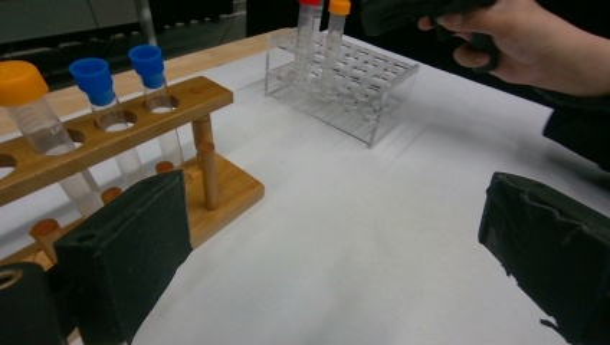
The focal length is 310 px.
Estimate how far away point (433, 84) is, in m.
0.48
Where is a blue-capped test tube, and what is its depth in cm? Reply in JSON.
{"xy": [89, 71], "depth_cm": 15.4}
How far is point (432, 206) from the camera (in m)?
0.28
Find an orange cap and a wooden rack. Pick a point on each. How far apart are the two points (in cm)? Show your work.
Orange cap: at (23, 88), depth ~ 13.1 cm
Wooden rack: at (200, 97), depth ~ 21.2 cm
Difference in the image plane ~ 5.0 cm
Depth difference = 21.2 - 13.1 = 8.1 cm
Distance = sqrt(difference in the image plane**2 + depth difference**2) = sqrt(5.0**2 + 8.1**2) = 9.5 cm
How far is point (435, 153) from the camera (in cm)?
34.6
